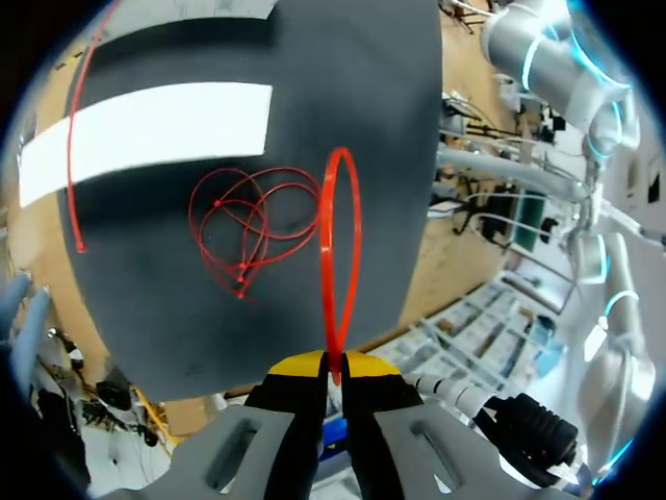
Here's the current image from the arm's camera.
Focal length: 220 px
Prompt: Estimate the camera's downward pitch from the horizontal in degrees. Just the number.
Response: 51

